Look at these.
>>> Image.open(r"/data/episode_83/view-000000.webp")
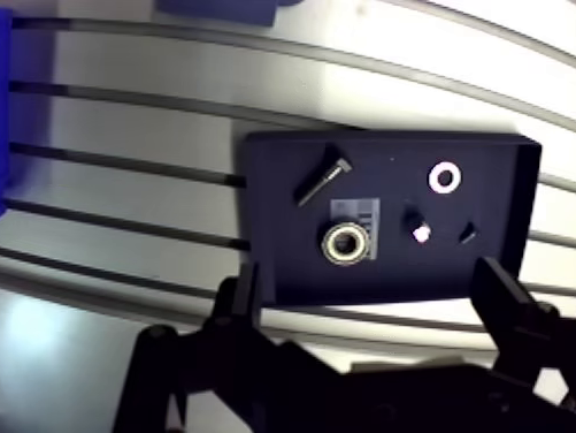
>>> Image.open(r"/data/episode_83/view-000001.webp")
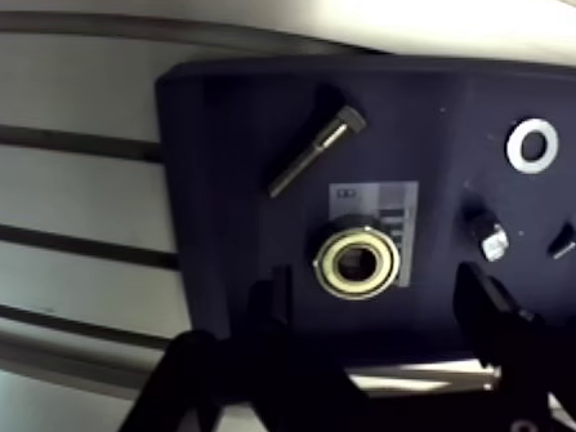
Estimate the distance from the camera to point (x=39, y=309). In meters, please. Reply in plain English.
The depth is 0.230m.
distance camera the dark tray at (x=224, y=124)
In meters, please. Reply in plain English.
That's 0.182m.
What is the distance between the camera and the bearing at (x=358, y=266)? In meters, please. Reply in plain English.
Roughly 0.204m.
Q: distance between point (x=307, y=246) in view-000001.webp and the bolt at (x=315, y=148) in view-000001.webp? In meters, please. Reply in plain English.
About 0.047m, straight-line.
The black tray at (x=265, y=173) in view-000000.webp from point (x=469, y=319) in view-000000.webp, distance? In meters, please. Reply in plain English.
Approximately 0.228m.
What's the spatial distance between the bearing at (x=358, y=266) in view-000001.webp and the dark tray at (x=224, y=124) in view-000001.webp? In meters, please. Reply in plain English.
Around 0.080m.
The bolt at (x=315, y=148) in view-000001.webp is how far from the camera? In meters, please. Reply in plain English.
Its depth is about 0.175m.
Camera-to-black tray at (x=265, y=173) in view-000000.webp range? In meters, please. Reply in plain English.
0.306m.
